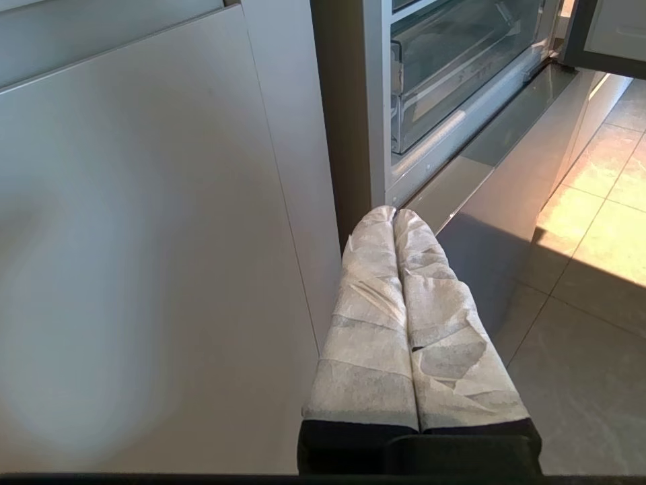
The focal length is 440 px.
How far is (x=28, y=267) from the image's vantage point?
23.6 centimetres

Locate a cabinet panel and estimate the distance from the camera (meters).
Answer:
[112, 256], 0.269 meters

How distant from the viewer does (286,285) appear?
0.42 m

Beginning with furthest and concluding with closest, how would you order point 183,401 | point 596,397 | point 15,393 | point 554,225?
point 554,225 → point 596,397 → point 183,401 → point 15,393

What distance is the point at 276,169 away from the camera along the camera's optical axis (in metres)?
0.35

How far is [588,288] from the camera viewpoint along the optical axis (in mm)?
1221

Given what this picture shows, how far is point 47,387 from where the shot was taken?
0.27m

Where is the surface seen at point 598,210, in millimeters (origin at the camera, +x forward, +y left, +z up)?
(1407, -934, 109)

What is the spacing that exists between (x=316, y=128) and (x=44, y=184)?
0.674 feet

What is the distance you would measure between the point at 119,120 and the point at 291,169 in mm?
146

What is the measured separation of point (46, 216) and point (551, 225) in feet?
4.80

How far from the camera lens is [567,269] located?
127.2 centimetres

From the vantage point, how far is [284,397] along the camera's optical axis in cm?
50.3

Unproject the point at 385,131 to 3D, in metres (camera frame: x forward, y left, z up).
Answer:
(0.441, -0.064, 0.112)

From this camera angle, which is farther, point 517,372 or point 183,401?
point 517,372

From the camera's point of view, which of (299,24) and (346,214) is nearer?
(299,24)

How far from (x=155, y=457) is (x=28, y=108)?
287 mm

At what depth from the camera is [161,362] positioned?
0.33 m
